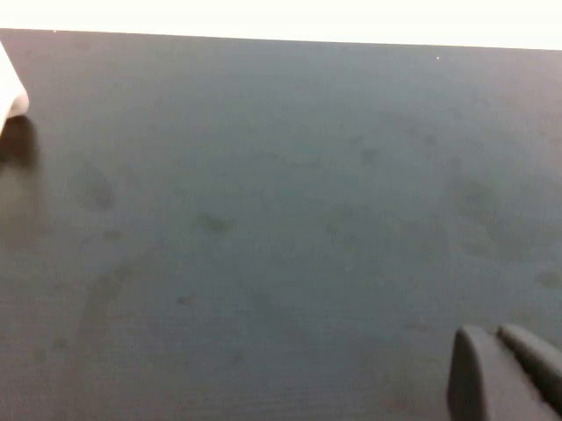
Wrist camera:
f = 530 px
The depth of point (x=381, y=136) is 441 mm.
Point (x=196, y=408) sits 253 mm from the camera.
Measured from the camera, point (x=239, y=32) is 571 mm away.
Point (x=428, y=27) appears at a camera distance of 591 mm.
